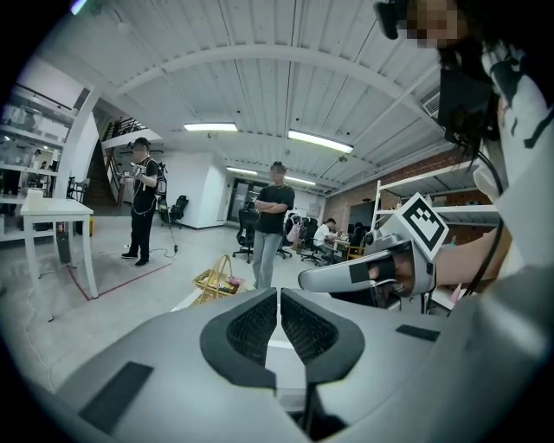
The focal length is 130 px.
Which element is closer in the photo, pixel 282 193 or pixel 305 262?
pixel 282 193

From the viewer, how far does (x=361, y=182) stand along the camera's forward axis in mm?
3284

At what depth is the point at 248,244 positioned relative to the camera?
7.973ft

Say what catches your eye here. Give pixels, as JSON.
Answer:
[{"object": "basket", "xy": [215, 282]}]

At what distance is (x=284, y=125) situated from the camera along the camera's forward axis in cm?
229.6

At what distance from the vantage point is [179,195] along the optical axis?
3.864m

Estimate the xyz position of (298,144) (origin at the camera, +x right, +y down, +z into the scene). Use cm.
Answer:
(46.8, -194.8, 284.9)

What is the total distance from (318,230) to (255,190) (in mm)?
3250

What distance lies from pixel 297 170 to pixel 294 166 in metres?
0.366

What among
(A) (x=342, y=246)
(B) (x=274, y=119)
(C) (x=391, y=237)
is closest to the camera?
(C) (x=391, y=237)

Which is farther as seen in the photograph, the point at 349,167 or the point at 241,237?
the point at 349,167

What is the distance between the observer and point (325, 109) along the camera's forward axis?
1.642 m

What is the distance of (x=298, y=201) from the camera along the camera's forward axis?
5164 mm

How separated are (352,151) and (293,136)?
5.159ft

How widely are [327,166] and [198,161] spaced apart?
433.2cm

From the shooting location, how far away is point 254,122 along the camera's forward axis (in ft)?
7.594

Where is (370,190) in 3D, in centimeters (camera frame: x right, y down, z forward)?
(242.1, -89.7, 300.6)

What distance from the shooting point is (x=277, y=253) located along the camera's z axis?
344.1 cm
